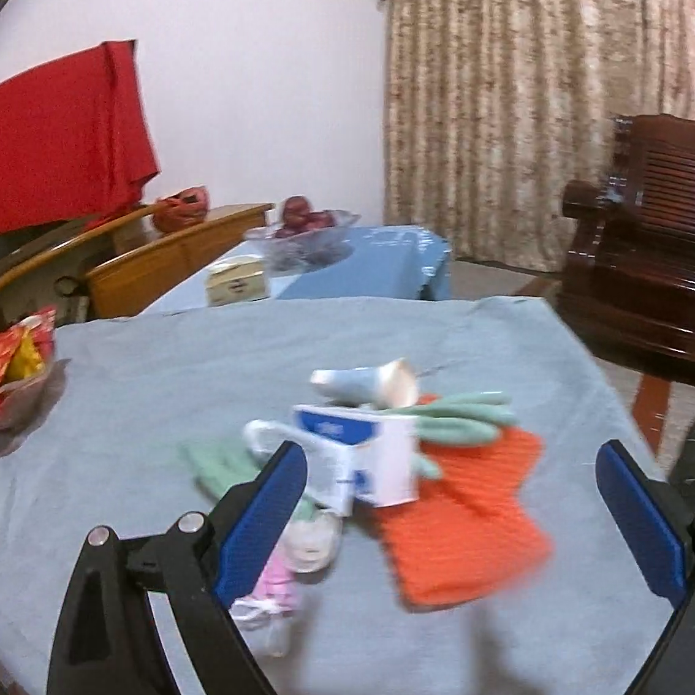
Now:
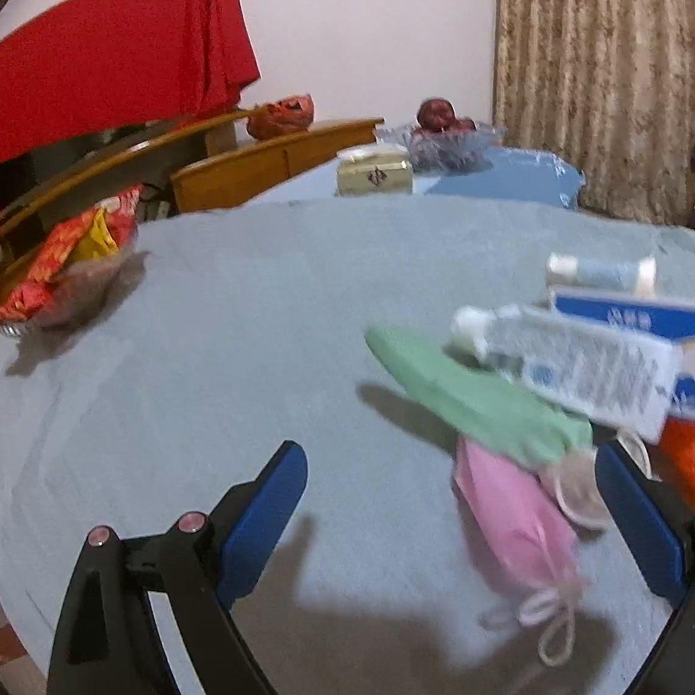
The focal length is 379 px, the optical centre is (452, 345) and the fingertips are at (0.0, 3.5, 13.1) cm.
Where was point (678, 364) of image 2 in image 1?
[356, 461]
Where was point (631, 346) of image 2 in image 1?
[325, 450]
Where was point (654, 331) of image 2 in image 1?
[341, 437]
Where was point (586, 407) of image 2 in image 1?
[312, 492]
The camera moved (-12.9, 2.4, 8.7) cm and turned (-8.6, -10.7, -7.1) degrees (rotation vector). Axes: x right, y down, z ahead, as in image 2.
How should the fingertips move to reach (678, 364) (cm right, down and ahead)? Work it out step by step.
Same point in image 1: (356, 461)
Lens distortion: too large to triangulate
Depth ~ 15.2 cm
Right of the camera ~ 10.4 cm
Down from the camera ~ 0.9 cm
Offset = (right, down, depth) - fingertips = (10.4, 0.9, 15.2) - (0.0, 3.5, 13.1) = (10.4, -2.6, 2.1) cm
Would the fingertips close on that exact spot? no
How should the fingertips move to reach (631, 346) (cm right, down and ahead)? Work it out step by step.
Same point in image 1: (325, 450)
Lens distortion: too large to triangulate
Depth ~ 16.6 cm
Right of the camera ~ 8.5 cm
Down from the camera ~ 0.0 cm
Offset = (right, down, depth) - fingertips = (8.5, 0.0, 16.6) - (0.0, 3.5, 13.1) = (8.5, -3.5, 3.5) cm
Would the fingertips close on that exact spot? no
